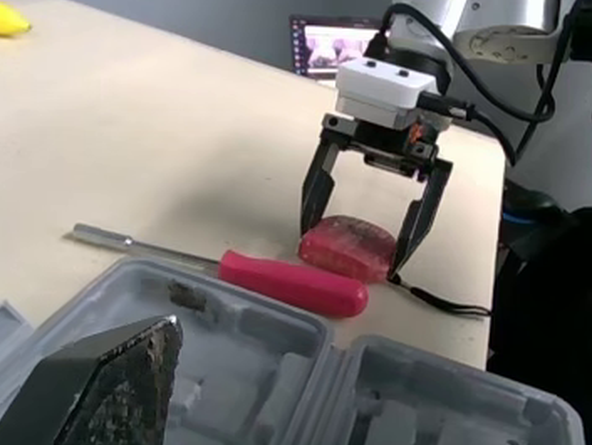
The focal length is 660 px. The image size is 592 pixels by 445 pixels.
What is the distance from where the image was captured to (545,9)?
0.379 metres

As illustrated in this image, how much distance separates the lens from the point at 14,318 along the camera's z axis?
11.73 inches

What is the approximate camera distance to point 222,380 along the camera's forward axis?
29.7cm

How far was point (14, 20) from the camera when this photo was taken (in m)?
0.637

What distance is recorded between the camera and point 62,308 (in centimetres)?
30.1

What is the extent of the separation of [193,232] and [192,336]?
11.0 centimetres

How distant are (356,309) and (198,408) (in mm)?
120

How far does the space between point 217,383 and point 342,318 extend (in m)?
0.102

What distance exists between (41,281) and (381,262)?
0.194 meters

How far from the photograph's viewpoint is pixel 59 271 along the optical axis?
14.11 inches

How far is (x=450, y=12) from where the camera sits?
389 millimetres

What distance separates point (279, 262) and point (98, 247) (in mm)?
106

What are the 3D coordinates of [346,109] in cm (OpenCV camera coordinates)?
(3.1, -6.5, 39.3)

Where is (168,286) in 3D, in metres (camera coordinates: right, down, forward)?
(-0.064, 0.034, 0.342)

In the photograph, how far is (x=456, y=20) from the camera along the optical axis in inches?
15.44

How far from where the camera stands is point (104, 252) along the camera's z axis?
389 mm

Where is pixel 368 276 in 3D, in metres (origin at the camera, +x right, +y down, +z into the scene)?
(0.045, 0.034, 0.403)

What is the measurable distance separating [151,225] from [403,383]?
0.194 m
